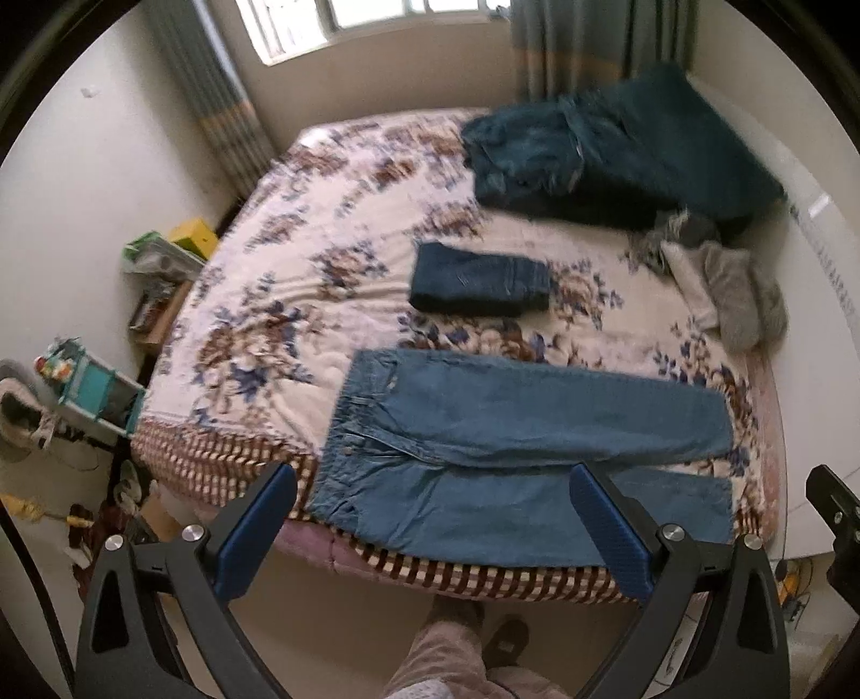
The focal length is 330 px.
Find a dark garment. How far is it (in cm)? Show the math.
Position in the image: (458, 282)
Edges: (413, 274), (548, 297)
Span in pixels = √((548 - 413)² + (297 - 274)²) = 137 px
Physical span ≈ 29.1 cm
Depth = focal length × physical span / span in pixels = 330 × 29.1 / 137 = 70.1 cm
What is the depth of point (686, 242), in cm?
62.1
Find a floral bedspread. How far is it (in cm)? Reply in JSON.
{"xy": [306, 282], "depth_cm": 79.6}
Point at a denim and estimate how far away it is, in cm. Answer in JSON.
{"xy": [449, 455], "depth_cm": 55.1}
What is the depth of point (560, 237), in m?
0.764
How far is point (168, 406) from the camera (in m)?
0.698
